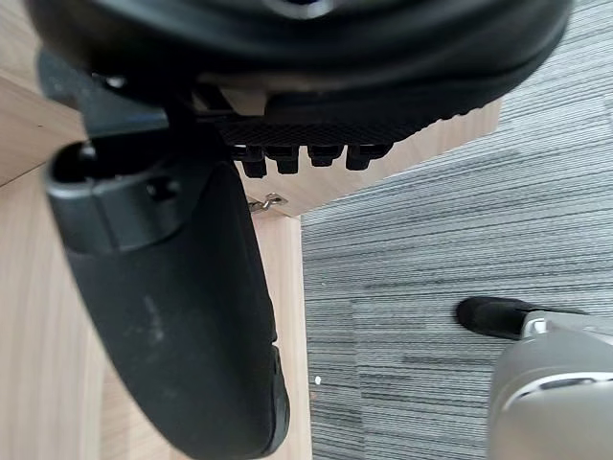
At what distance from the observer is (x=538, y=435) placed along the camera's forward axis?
149 millimetres

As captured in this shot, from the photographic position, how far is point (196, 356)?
0.06m

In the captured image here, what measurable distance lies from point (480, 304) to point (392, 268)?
6.72 inches

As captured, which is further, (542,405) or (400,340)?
(400,340)

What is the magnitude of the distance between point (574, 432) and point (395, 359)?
0.47 metres

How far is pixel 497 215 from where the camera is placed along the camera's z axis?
545mm

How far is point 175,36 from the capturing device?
0.134 ft

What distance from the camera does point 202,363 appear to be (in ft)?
0.20

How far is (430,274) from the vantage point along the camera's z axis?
581 mm

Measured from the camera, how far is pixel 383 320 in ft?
1.99

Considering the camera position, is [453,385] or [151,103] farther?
[453,385]

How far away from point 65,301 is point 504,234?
649 millimetres

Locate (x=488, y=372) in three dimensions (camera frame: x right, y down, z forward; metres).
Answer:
(0.313, 0.245, 0.512)

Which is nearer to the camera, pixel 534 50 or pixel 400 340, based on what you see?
pixel 534 50

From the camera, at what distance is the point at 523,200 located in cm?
53.0

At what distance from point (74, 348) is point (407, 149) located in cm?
53.3

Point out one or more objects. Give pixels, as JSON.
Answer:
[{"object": "wooden panel", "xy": [407, 162]}]

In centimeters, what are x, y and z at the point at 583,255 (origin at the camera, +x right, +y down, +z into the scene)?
(45.5, 3.6, 47.8)
